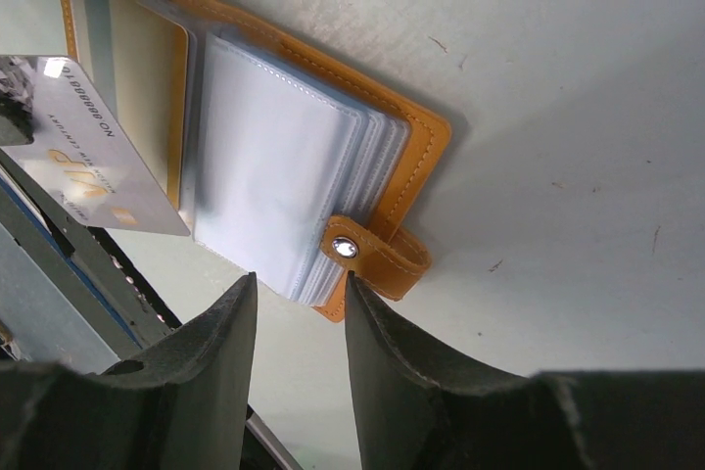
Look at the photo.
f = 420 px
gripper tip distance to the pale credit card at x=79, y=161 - 8cm
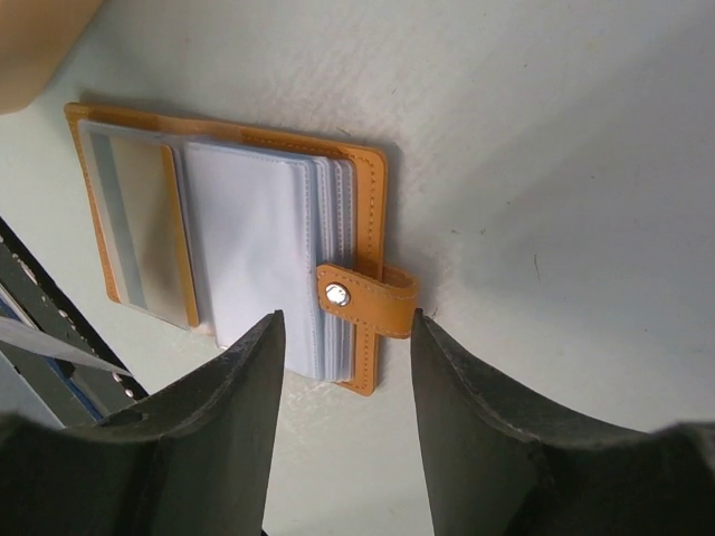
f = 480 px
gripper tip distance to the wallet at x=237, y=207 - 6cm
